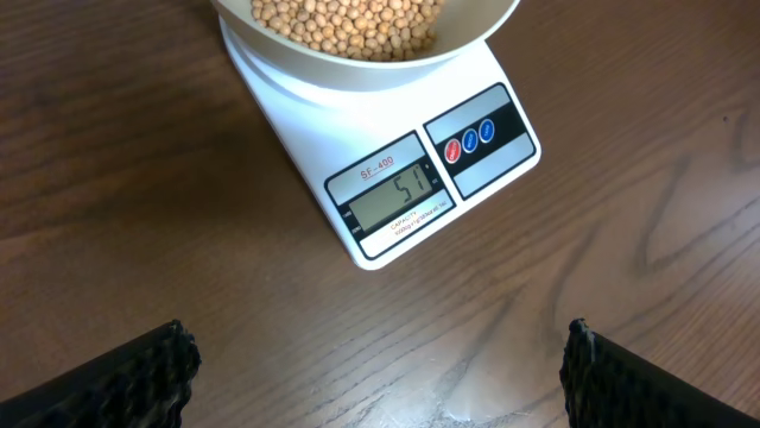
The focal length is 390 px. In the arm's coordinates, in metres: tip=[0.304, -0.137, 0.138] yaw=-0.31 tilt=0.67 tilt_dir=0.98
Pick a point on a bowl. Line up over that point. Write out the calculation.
Bowl: pixel (470, 18)
Going straight down, the gripper lands at: (329, 312)
Gap right in the picture ≈ 0.057 m
Gap up in the picture ≈ 0.143 m
Picture right, in the arm's axes = (cos(yaw), sin(yaw)) = (cos(-0.31), sin(-0.31)) = (0.952, -0.305)
Picture up, in the arm's axes = (-sin(yaw), cos(yaw)) = (0.305, 0.952)
Move = gap right · picture right + gap up · picture up = 0.057 · (0.952, -0.305) + 0.143 · (0.305, 0.952) = (0.098, 0.119) m
Goal = tip + move = (0.304, -0.137) + (0.098, 0.119) = (0.402, -0.018) m
Length of the move = √(0.098² + 0.119²) = 0.154 m
Lined up to begin with (within 0.02 m)? 0.154 ≥ 0.02, so no
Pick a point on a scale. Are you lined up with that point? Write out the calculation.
Scale: pixel (407, 150)
Going straight down, the gripper lands at: (329, 312)
Gap right in the picture ≈ 0.044 m
Gap up in the picture ≈ 0.097 m
Picture right, in the arm's axes = (cos(yaw), sin(yaw)) = (cos(-0.31), sin(-0.31)) = (0.952, -0.305)
Picture up, in the arm's axes = (-sin(yaw), cos(yaw)) = (0.305, 0.952)
Move = gap right · picture right + gap up · picture up = 0.044 · (0.952, -0.305) + 0.097 · (0.305, 0.952) = (0.071, 0.079) m
Goal = tip + move = (0.304, -0.137) + (0.071, 0.079) = (0.375, -0.058) m
Length of the move = √(0.071² + 0.079²) = 0.106 m
Lined up (within 0.02 m)? 0.106 ≥ 0.02, so no
